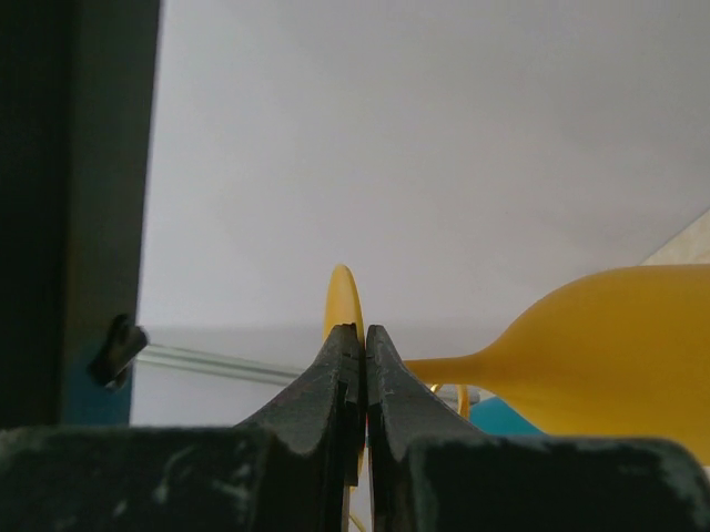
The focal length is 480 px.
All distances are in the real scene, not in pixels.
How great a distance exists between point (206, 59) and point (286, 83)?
0.07 metres

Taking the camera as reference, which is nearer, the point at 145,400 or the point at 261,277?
the point at 261,277

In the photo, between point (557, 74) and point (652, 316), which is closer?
point (652, 316)

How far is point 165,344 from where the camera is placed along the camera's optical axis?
0.91 m

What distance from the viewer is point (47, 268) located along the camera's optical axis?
10.7cm

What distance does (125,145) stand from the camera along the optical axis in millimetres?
120

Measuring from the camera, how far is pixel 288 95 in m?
0.43

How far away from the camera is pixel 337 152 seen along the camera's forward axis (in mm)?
482

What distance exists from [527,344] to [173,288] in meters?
0.66

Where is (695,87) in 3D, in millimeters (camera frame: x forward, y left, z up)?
(374, -276, 145)

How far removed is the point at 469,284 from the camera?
64.5 cm

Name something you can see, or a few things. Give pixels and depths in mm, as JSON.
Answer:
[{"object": "yellow spatula", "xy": [671, 355], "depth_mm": 152}]

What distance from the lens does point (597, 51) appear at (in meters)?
0.36

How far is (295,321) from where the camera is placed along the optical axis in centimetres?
78.8

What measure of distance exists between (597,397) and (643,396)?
14 millimetres

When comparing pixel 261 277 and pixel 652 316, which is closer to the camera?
pixel 652 316

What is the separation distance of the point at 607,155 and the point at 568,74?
102 millimetres

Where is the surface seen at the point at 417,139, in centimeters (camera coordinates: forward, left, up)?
(45.5, -6.0, 12.1)
